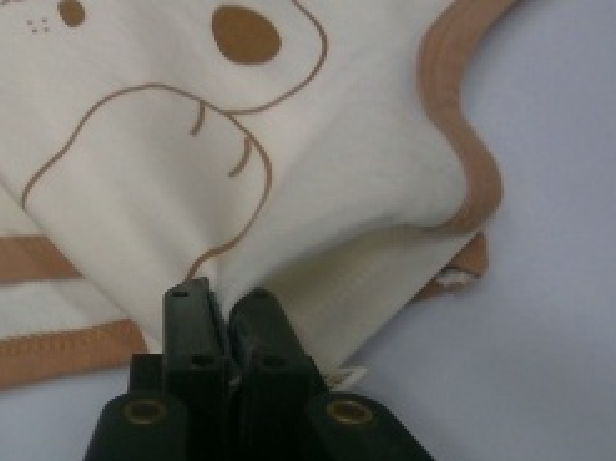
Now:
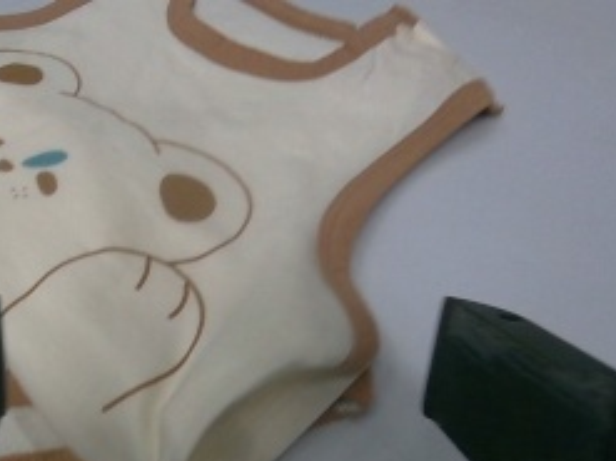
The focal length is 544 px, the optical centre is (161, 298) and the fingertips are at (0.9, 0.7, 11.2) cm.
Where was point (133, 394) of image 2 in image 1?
[197, 267]
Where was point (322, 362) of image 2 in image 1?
[428, 214]
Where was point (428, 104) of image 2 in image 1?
out of view
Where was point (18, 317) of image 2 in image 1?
[54, 179]
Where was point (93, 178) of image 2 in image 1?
[129, 5]
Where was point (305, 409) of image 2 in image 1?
[406, 278]
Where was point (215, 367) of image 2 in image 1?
[292, 226]
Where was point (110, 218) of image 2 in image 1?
[154, 50]
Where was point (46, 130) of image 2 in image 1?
out of view
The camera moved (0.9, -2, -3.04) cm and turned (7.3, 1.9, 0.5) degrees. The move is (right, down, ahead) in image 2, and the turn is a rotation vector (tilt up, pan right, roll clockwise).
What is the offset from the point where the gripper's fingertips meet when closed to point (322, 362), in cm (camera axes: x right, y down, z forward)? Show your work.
Match in image 1: (428, 214)
Lens distortion: small
Without the rotation = (428, 214) rotated by (-7.3, -1.9, -0.5) degrees = (403, 283)
Parallax in x = 403 − 322 = 81 px
Pixels from centre = 403 − 161 = 242 px
Depth = (focal length × move right − pixels from centre × move ahead) ÷ parallax = (544 × 0.9 − 242 × (-3.04)) ÷ 81 = (489.6 − (-735.68)) ÷ 81 = 1225.28 ÷ 81 = 15.1 cm
Right of the camera = (x − centre x) × depth ÷ focal length = (322 − 161) × 15.1 ÷ 544 = 4.5 cm
Down from the camera = (y − centre y) × depth ÷ focal length = (362 − 298) × 15.1 ÷ 544 = 1.8 cm
From the fingertips = (right, down, depth) − fingertips = (4.5, 1.8, 15.1) − (0.9, 0.7, 11.2) = (3.6, 1.1, 3.9) cm
Would the fingertips close on that exact spot? no
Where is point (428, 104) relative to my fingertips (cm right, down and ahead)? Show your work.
Match in image 1: out of view, so can't triangulate
Estimated depth ≈ 21.4 cm
Right of the camera = (x − centre x) × depth ÷ focal length = (428 − 161) × 21.4 ÷ 544 = 10.5 cm
Down from the camera = (y − centre y) × depth ÷ focal length = (104 − 298) × 21.4 ÷ 544 = -7.6 cm
From the fingertips = (right, down, depth) − fingertips = (10.5, -7.6, 21.4) − (0.9, 0.7, 11.2) = (9.6, -8.3, 10.2) cm
Would the fingertips close on that exact spot? no
